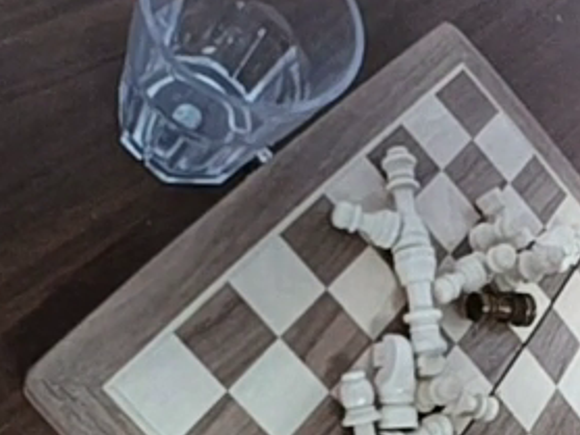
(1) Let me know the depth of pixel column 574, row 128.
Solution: around 43.1 cm
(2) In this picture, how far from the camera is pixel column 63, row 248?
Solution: around 27.4 cm
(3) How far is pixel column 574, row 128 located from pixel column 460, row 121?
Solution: around 12.7 cm
